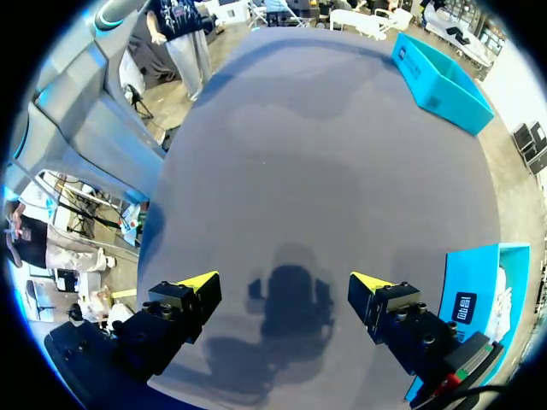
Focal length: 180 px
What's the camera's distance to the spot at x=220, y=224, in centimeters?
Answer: about 29.7 centimeters
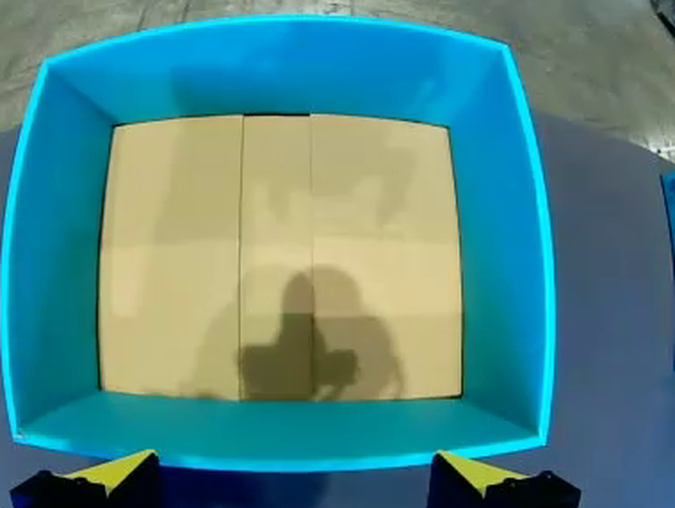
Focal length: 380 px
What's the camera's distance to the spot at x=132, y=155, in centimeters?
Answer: about 33.6 centimeters
